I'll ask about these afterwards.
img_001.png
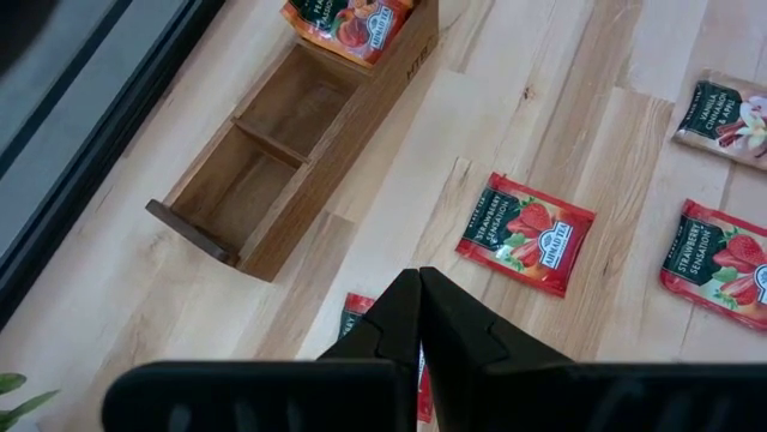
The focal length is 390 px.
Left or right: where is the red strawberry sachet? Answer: Right
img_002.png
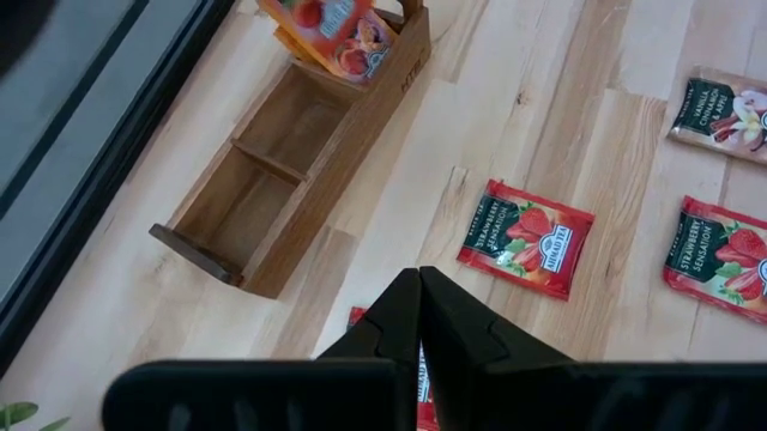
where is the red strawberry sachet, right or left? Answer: Right
